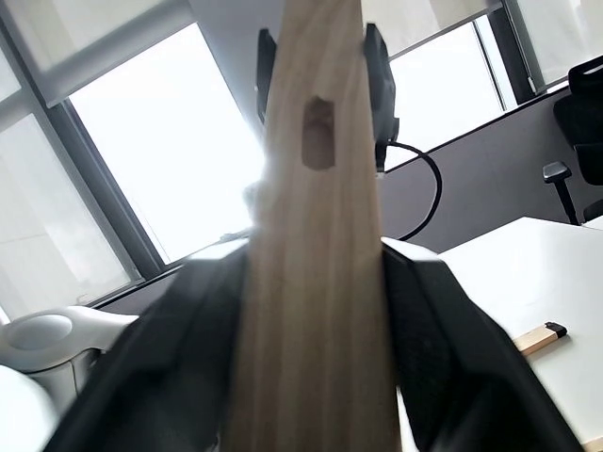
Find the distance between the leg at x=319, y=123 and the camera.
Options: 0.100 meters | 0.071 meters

0.100 meters

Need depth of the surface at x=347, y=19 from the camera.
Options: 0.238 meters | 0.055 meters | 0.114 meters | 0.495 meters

0.114 meters

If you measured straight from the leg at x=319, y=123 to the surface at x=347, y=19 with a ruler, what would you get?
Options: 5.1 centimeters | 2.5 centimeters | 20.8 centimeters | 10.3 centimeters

5.1 centimeters

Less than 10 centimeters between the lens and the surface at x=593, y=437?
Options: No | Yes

No

